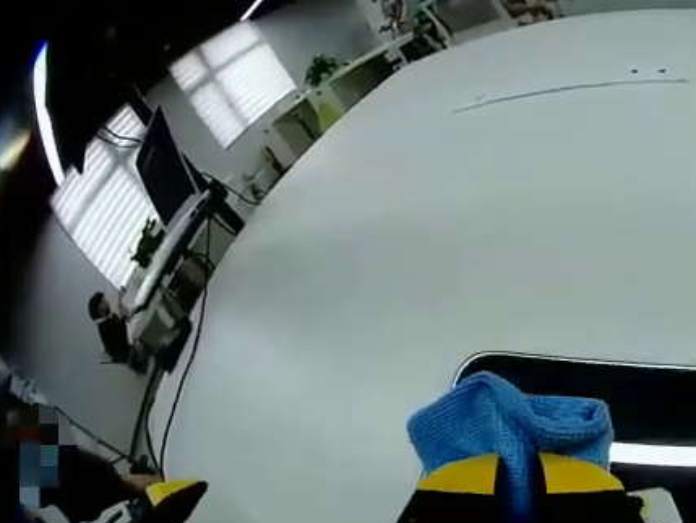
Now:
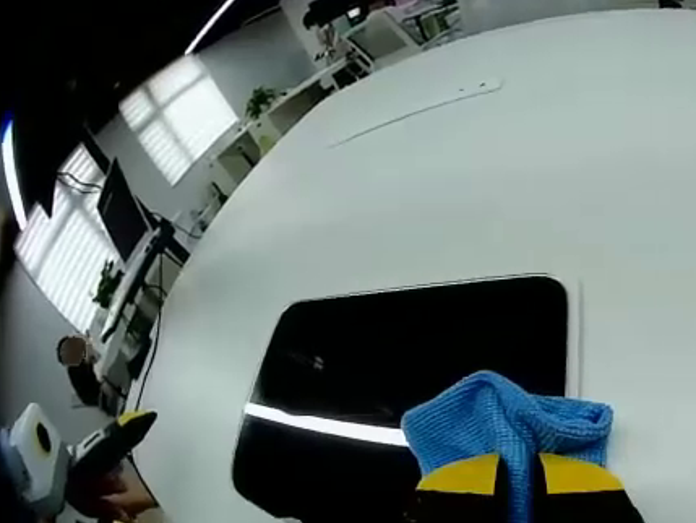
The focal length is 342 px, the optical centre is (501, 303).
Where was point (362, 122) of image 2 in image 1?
[490, 90]
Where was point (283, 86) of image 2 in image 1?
[344, 57]
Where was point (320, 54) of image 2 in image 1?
[385, 26]
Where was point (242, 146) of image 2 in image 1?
[299, 114]
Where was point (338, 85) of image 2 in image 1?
[406, 58]
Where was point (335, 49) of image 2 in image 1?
[403, 22]
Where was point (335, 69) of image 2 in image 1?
[401, 42]
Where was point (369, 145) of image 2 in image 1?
[522, 119]
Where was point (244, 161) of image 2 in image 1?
[301, 129]
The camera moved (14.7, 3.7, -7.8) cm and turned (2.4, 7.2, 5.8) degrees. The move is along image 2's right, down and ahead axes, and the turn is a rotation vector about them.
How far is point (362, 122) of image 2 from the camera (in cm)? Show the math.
Match in image 1: (490, 90)
Lens distortion: too large to triangulate
Depth by eye ≈ 50.9 cm
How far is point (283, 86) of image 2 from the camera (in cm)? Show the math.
Match in image 1: (344, 57)
Lens distortion: too large to triangulate
Depth by eye ≈ 320.7 cm
